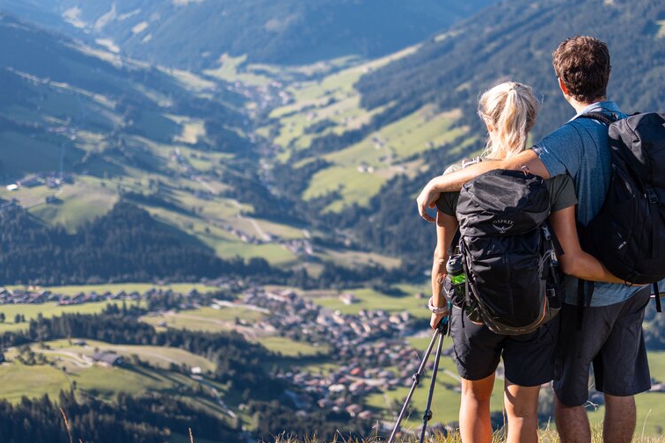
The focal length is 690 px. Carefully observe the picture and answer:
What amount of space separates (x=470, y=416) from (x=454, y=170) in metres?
1.99

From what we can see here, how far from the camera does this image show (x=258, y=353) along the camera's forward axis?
8197 cm

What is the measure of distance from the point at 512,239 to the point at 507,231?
0.30 ft

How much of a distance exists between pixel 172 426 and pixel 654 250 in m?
62.7

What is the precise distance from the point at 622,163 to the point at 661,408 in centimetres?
6209

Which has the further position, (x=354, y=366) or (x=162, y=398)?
(x=354, y=366)

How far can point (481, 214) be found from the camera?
474 centimetres

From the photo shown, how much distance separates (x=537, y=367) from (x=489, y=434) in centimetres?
79

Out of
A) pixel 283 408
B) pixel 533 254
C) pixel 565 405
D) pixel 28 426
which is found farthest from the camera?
pixel 283 408

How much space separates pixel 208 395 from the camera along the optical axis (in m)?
71.1

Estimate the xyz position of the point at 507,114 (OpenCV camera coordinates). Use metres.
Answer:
(1.31, -0.80, 5.01)

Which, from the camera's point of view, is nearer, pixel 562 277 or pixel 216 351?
pixel 562 277

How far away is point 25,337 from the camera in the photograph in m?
82.5

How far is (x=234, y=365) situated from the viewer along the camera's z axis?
77.8 meters

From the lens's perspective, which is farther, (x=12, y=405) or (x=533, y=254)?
(x=12, y=405)

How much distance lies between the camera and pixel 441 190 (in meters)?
5.23

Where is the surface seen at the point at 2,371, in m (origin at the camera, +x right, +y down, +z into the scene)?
(-30.55, 13.84, 67.84)

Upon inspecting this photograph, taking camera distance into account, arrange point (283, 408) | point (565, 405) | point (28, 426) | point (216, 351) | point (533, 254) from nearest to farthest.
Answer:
point (533, 254) < point (565, 405) < point (28, 426) < point (283, 408) < point (216, 351)

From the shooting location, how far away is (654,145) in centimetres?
482

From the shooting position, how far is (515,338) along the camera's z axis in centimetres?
520

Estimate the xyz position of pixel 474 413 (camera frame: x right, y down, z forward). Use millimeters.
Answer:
(1145, 1539, 5524)

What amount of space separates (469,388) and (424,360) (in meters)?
0.51

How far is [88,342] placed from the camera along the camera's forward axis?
82.6 m
